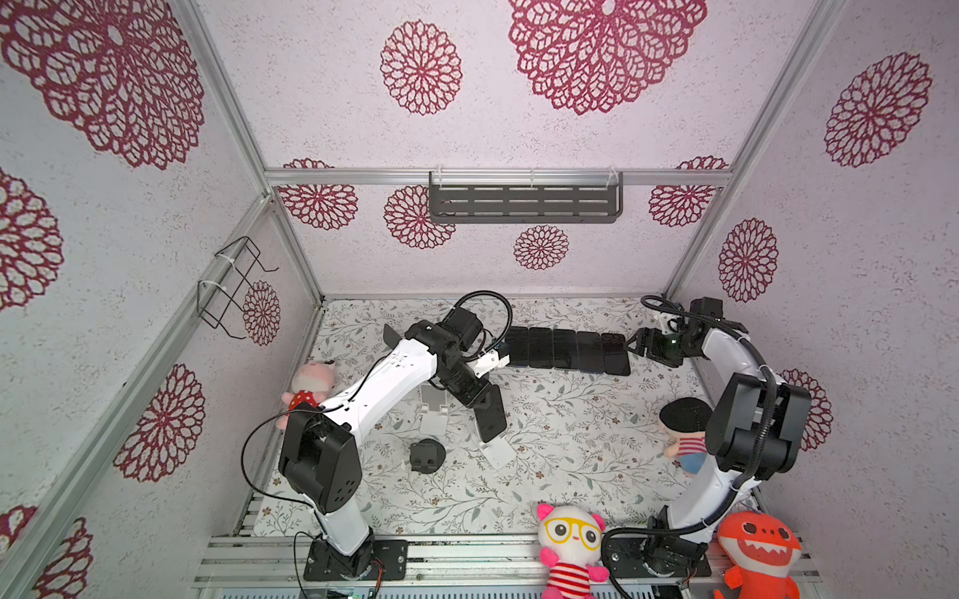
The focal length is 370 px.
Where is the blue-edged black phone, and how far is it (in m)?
(590, 350), 1.104 m
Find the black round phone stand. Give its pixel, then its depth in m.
(428, 456), 0.851 m
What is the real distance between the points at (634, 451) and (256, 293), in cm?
102.6
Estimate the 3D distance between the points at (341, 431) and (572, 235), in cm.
90.2
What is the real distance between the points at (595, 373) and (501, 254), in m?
0.460
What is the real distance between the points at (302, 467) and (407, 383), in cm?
17.1
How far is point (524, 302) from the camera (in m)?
1.235
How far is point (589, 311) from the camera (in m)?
1.200
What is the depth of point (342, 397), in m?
0.493
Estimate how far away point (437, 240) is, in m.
1.122
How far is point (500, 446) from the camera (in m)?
0.895
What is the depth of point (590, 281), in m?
1.261
